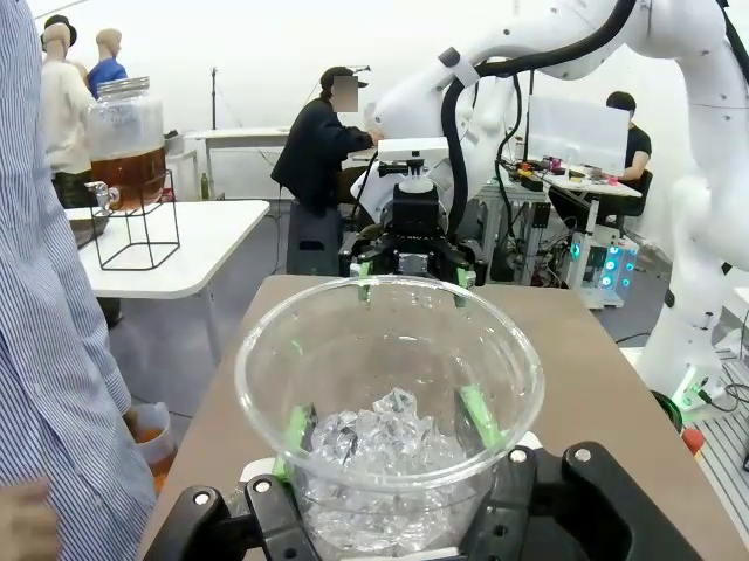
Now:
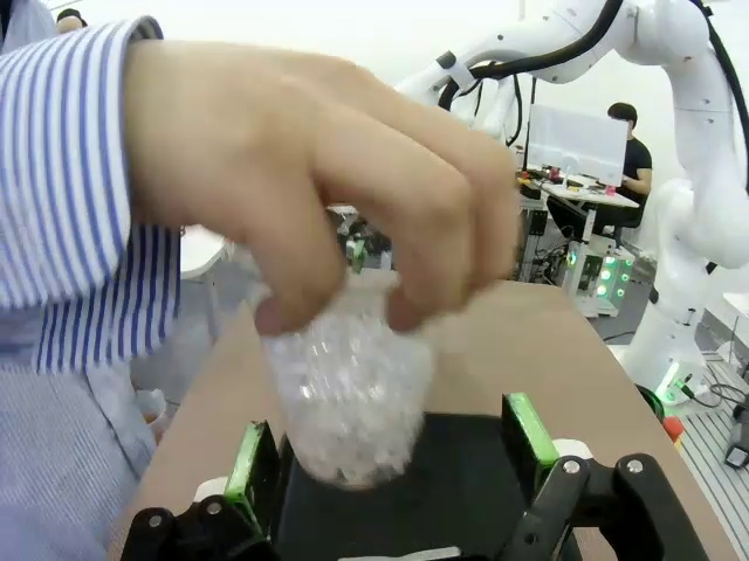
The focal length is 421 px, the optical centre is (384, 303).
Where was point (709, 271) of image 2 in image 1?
[725, 272]
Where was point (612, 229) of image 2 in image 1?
[614, 218]
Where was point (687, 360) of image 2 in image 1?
[704, 364]
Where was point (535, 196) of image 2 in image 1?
[537, 188]
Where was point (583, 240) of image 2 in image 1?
[587, 231]
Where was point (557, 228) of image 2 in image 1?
[560, 218]
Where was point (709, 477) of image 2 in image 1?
[727, 484]
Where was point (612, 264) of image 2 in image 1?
[616, 254]
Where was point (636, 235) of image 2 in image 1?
[638, 223]
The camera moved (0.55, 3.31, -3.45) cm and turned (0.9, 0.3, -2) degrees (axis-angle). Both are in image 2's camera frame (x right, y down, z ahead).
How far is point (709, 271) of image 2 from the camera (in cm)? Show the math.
In image 1: (725, 272)
Lens distortion: too large to triangulate
Estimated depth ≈ 60.7 cm
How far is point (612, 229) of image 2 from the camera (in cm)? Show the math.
In image 1: (614, 218)
Lens distortion: too large to triangulate
Estimated depth ≈ 275.5 cm
